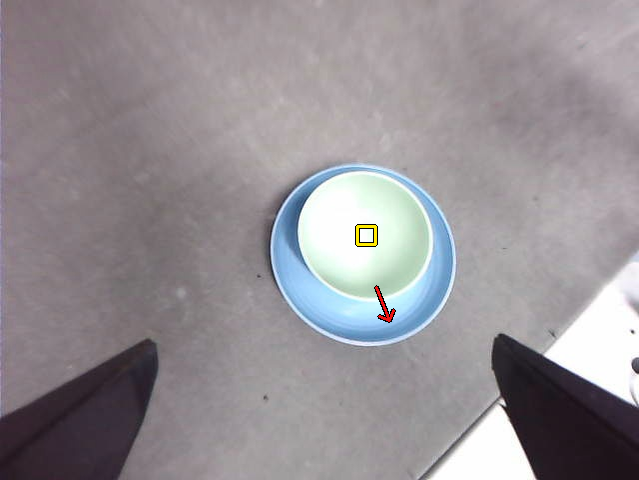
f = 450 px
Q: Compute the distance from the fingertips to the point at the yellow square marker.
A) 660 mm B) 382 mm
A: B
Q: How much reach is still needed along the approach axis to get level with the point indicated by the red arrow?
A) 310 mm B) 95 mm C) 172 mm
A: A
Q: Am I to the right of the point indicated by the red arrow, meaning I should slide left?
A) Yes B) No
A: B
